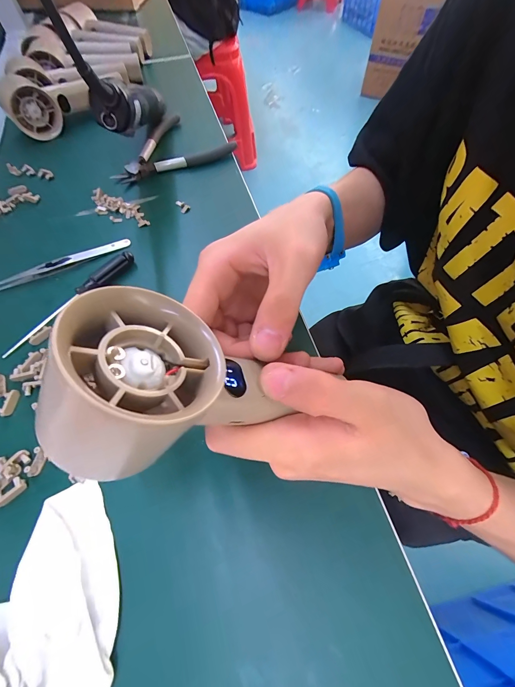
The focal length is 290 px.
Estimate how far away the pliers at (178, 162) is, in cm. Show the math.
Edges: (111, 178), (237, 144)
Real size parallel to the image plane ≈ 16.3 cm
Apparent size = √((237 - 111)² + (178 - 144)²) = 131 px
Distance = focal length × real size / apparent size = 290 × 16.3 / 131 = 36.1 cm
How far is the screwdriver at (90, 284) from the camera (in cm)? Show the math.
Edges: (2, 355), (134, 256)
Real size parallel to the image plane ≈ 14.5 cm
Apparent size = √((134 - 2)² + (355 - 256)²) = 165 px
Distance = focal length × real size / apparent size = 290 × 14.5 / 165 = 25.5 cm
